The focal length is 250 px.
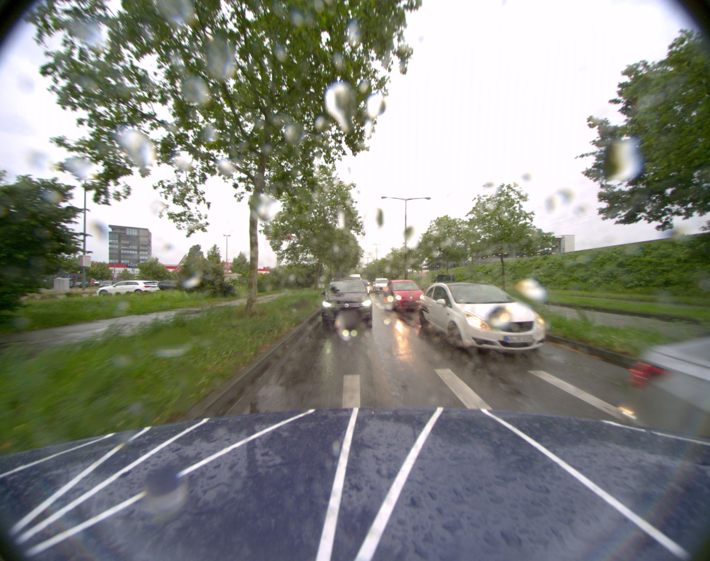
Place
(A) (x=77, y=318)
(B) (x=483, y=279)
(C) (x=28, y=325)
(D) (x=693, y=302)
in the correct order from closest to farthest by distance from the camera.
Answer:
(C) (x=28, y=325), (A) (x=77, y=318), (D) (x=693, y=302), (B) (x=483, y=279)

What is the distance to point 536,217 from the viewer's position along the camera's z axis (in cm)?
2363

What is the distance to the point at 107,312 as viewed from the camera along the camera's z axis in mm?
12638

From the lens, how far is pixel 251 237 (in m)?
8.77

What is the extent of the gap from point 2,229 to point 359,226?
2135 cm

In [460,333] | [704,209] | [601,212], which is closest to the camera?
[460,333]

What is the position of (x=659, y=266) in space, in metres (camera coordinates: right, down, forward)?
(28.82, -1.59, 23.70)

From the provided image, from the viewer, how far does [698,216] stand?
47.9 ft

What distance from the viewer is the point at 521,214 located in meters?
22.7

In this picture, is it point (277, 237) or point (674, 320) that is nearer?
point (674, 320)

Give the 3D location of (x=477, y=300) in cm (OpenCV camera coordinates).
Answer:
(319, 46, 657)

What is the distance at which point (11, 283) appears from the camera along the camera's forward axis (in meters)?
6.85

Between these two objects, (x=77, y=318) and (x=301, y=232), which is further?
(x=301, y=232)

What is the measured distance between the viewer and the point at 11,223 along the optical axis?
23.6 feet

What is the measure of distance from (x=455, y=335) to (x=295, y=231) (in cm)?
1909

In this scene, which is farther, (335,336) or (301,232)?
(301,232)

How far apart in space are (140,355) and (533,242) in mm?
26588

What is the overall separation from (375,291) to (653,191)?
841 inches

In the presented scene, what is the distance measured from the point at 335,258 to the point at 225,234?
3395cm

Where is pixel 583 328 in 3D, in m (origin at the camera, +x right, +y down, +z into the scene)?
(5.02, 1.01, 5.51)

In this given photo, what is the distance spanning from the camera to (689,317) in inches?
397

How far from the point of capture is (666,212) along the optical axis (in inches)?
710

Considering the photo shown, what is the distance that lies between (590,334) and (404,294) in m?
6.76
